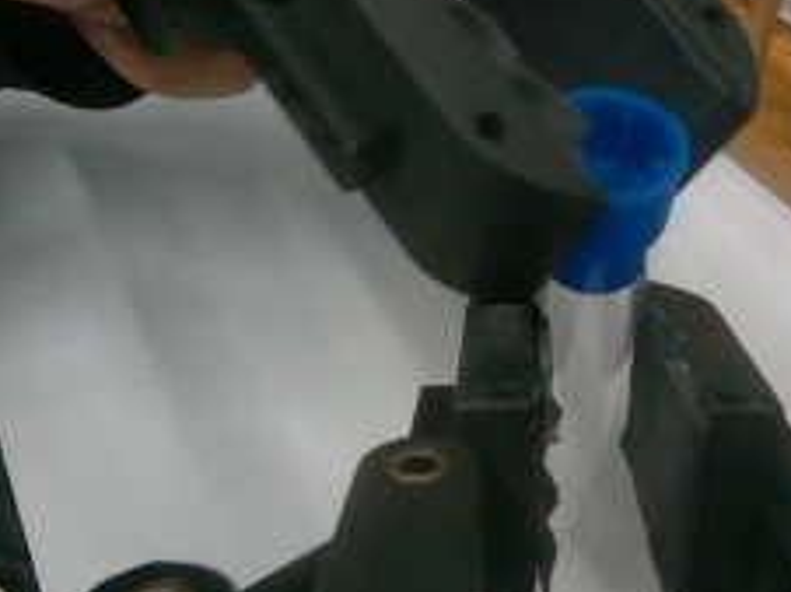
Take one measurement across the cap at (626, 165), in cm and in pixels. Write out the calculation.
True span ≈ 1.9 cm
Edge pixels: (617, 288), (632, 92)
Span in the image = sqrt((632 - 617)^2 + (288 - 92)^2) = 197 px
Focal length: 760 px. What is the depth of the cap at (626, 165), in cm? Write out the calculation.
Depth = focal length * true span / span in the image = 760 * 1.9 / 197 = 7.3 cm
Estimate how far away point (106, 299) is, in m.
0.257
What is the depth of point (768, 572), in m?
0.076
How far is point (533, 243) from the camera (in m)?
0.076
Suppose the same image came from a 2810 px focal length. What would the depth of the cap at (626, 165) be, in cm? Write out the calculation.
Depth = focal length * true span / span in the image = 2810 * 1.9 / 197 = 27.1 cm
